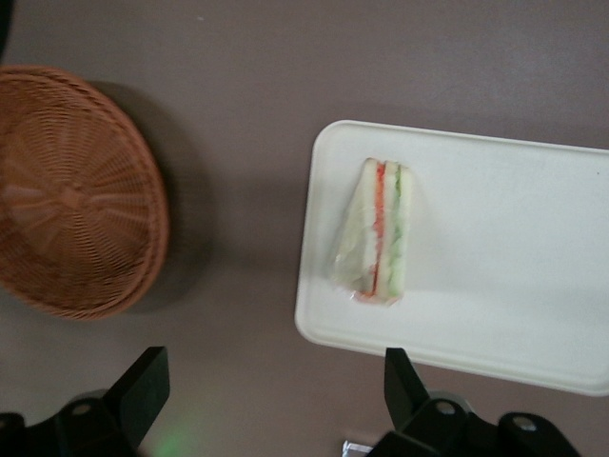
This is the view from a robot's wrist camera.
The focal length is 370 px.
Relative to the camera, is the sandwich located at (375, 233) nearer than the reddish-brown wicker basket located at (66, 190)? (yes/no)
Yes
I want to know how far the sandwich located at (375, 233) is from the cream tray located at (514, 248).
Somewhere around 16 cm.
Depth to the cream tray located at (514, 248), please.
The cream tray located at (514, 248) sits about 39 cm away.
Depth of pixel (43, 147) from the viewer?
About 44 cm.
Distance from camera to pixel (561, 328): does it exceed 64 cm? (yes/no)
No
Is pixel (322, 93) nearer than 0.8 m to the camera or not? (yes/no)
Yes
